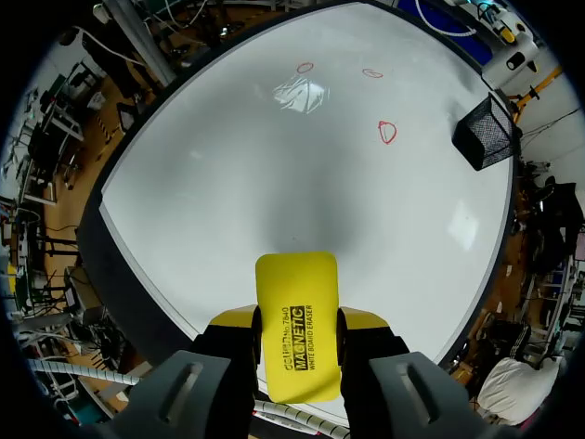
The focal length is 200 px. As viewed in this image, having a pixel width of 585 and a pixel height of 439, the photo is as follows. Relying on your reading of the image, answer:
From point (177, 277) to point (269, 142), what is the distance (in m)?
0.191

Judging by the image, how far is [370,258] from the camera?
0.632ft

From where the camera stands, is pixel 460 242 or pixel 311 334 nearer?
pixel 311 334

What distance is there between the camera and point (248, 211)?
20.3 cm

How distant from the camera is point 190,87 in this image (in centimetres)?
23.5

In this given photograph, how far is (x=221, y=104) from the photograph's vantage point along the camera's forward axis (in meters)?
0.225

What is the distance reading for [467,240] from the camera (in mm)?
189

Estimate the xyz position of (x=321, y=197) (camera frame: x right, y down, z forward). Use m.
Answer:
(0.030, -0.023, 0.203)

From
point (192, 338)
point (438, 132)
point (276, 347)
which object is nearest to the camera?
point (276, 347)

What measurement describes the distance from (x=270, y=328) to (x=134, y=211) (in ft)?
0.819

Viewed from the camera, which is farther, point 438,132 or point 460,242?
point 438,132

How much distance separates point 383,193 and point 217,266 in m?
0.199

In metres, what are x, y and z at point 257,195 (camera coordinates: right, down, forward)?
(-0.037, -0.026, 0.205)

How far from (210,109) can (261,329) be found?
0.884 ft

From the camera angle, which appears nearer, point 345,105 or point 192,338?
point 192,338

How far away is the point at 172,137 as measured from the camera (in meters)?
0.221

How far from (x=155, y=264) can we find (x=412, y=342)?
33.8cm

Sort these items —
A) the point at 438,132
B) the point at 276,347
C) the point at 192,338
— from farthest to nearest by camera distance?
the point at 438,132, the point at 192,338, the point at 276,347

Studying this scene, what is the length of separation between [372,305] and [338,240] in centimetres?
8.3

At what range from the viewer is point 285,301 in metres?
0.100

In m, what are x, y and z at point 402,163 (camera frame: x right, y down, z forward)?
(0.134, -0.069, 0.206)

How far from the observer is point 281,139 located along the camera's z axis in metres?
0.213

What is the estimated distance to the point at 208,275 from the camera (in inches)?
7.67
